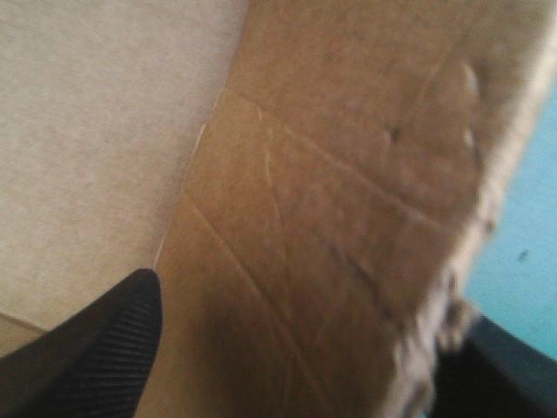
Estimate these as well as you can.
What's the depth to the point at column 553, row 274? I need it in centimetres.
16.6 cm

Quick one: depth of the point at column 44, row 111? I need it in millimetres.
166 mm

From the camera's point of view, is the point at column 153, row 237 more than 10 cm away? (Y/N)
Y

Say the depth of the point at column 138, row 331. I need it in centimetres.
10.4 cm

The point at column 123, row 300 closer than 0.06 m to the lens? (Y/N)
N

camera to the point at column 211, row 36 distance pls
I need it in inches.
6.1 in

